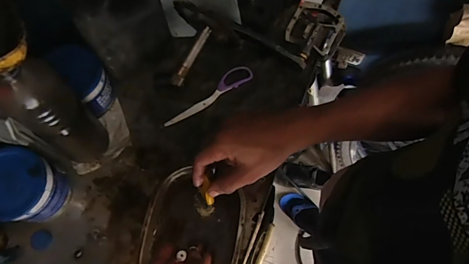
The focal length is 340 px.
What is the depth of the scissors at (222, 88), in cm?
63.9
